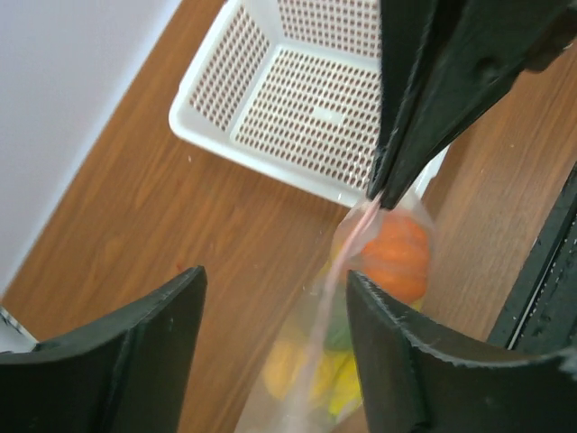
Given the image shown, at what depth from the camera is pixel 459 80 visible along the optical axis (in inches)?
4.34

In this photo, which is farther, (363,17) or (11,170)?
(11,170)

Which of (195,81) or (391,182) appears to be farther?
(195,81)

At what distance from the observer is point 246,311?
1.616 ft

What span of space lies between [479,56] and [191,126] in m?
0.45

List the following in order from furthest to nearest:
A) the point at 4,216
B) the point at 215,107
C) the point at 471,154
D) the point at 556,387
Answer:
1. the point at 4,216
2. the point at 215,107
3. the point at 471,154
4. the point at 556,387

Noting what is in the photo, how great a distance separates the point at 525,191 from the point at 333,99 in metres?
0.29

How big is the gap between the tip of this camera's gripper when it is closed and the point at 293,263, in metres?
0.34

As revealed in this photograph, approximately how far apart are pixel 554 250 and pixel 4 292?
856 mm

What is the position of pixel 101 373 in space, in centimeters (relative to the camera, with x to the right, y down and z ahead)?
(-3.8, 3.0, 6.8)

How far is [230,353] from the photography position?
19.12 inches

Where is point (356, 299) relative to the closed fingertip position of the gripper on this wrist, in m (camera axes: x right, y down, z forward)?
(0.031, 0.005, -0.020)

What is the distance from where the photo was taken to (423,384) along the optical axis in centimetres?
6.6

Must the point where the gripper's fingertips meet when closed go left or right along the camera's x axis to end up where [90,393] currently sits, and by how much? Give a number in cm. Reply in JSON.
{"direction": "left", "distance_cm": 3.0}

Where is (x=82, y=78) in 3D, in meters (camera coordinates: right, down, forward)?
(-0.359, -0.238, 0.589)

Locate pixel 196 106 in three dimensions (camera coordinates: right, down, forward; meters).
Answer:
(-0.139, -0.161, 0.502)

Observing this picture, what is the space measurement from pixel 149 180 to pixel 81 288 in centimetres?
21.0

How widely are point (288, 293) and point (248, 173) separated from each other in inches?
7.55

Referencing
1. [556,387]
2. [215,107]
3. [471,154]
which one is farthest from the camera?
[215,107]

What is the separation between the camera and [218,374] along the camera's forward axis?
0.48 meters

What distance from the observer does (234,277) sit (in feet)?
1.67

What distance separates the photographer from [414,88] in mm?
122

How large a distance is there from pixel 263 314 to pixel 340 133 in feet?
0.92

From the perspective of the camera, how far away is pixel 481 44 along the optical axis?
0.323 feet

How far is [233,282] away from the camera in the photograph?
1.664 ft

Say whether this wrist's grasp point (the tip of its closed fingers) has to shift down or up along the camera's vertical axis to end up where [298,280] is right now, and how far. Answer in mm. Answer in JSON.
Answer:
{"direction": "down", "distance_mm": 59}

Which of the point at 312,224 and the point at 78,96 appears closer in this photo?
the point at 312,224
